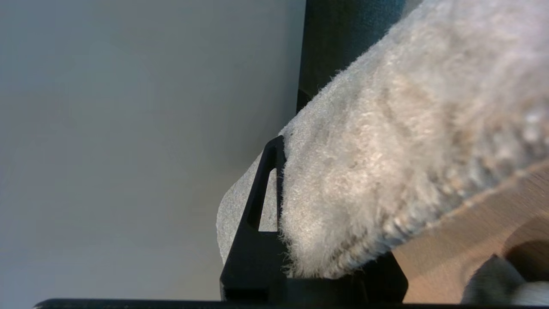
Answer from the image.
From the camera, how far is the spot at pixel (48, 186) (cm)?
18.7 cm
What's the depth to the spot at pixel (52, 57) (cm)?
15.6 cm
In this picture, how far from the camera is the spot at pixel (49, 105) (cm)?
16.7 cm
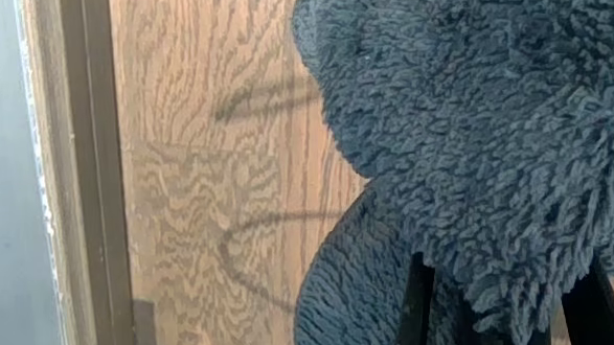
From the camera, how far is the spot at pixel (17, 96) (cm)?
44.6 cm
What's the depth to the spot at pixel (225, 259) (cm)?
57.8 cm
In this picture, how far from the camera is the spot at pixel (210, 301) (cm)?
59.8 cm
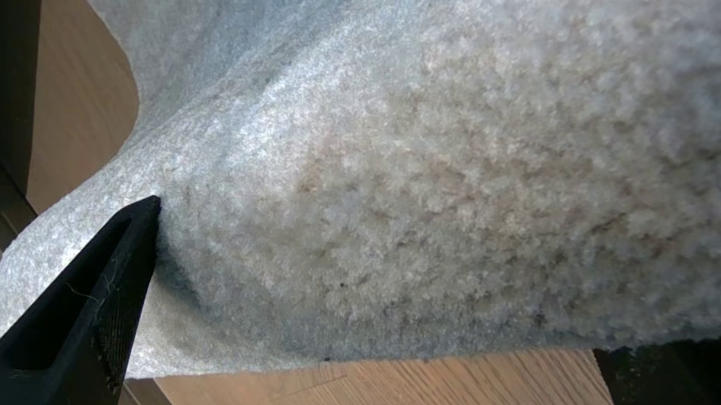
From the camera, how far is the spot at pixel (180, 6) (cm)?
25.1 cm
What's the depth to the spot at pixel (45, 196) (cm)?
52.9 cm
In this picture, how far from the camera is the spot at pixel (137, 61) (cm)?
28.9 cm
